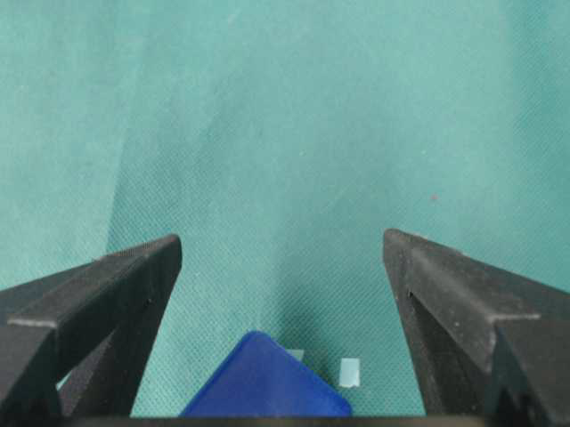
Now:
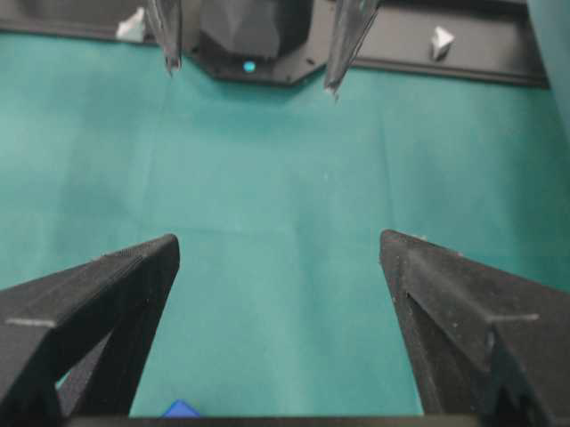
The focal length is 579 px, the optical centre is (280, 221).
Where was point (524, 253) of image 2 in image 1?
out of view
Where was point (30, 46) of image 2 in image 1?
out of view
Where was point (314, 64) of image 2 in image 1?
out of view
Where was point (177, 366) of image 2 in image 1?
[215, 303]
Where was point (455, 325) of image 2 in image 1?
on the gripper
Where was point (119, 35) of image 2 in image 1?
out of view
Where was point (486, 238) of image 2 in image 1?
out of view
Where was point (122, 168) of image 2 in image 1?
out of view
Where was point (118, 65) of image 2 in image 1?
out of view
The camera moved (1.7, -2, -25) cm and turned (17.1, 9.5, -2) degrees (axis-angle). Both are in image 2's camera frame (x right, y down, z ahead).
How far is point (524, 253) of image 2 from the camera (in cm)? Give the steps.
Same point in image 1: out of view, so can't triangulate
Depth by eye ~ 53.9 cm
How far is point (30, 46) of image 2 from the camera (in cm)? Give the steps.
Same point in image 1: out of view, so can't triangulate
Depth by eye ~ 61.0 cm
